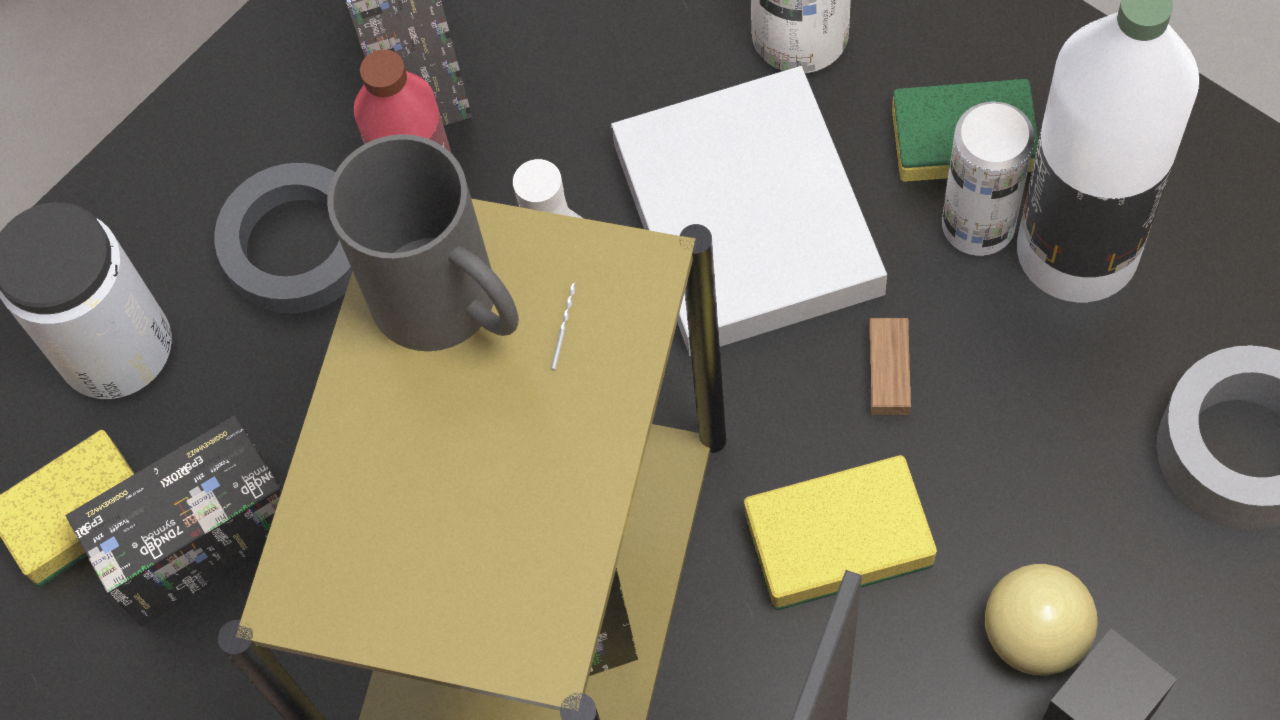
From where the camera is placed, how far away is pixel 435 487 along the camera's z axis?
3.660 feet

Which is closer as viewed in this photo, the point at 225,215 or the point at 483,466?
the point at 483,466

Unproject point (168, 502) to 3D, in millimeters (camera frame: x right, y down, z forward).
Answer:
(-313, 95, 1368)

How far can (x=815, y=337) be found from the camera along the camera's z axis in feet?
4.836

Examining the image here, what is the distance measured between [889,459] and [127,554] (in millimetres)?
512

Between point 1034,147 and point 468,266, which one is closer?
point 468,266

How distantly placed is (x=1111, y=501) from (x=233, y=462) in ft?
1.954

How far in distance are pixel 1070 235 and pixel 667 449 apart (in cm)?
31.2

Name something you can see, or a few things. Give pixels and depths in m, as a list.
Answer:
- bottle (1106, 151): 1.280 m
- box (755, 201): 1.483 m

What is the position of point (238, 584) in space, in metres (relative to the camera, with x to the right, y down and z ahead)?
(-0.278, 0.155, 1.426)

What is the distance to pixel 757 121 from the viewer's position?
1.510 meters

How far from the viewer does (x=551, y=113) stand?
5.132 feet

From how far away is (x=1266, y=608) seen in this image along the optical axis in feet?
4.501

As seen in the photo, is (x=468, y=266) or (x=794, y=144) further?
(x=794, y=144)

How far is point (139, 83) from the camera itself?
2.549 meters

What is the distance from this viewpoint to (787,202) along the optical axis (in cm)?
148.1

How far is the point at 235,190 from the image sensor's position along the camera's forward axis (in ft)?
5.009

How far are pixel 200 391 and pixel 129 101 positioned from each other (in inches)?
45.20
